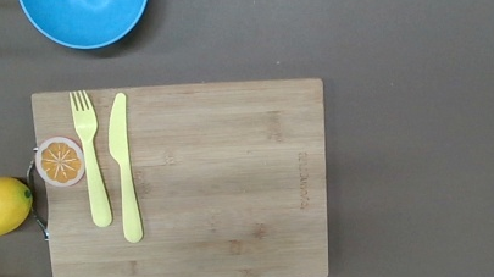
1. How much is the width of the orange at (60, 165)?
approximately 55 mm
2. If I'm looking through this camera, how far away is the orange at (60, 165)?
approximately 540 mm
